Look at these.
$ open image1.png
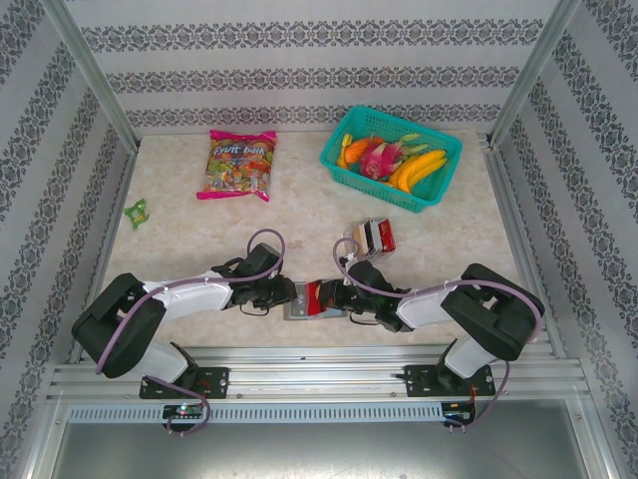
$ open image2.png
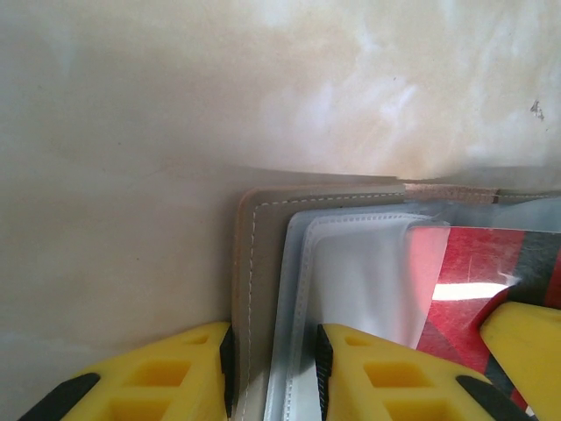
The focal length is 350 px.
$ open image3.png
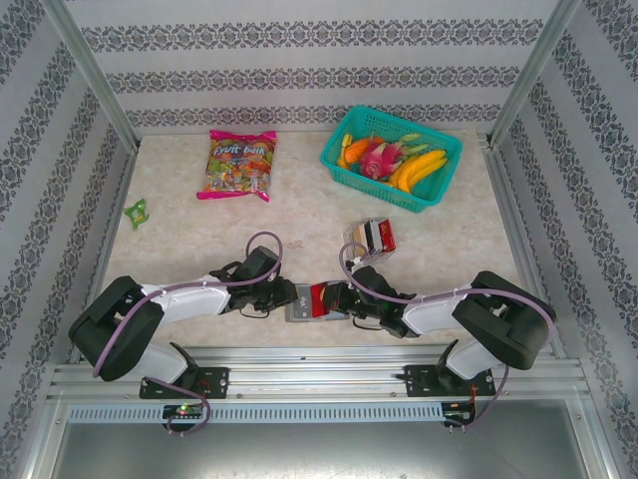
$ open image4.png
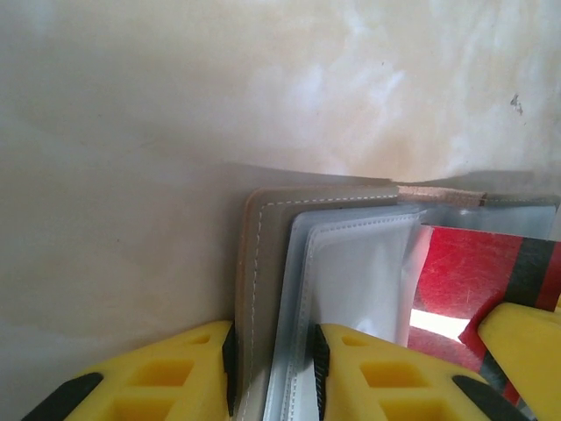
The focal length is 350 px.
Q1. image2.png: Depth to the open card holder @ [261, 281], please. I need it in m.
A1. 0.083 m

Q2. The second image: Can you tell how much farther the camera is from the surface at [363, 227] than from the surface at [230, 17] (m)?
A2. 0.022 m

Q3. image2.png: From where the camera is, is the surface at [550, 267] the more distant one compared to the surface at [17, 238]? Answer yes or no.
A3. yes

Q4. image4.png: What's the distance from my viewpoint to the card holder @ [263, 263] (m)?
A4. 0.084 m

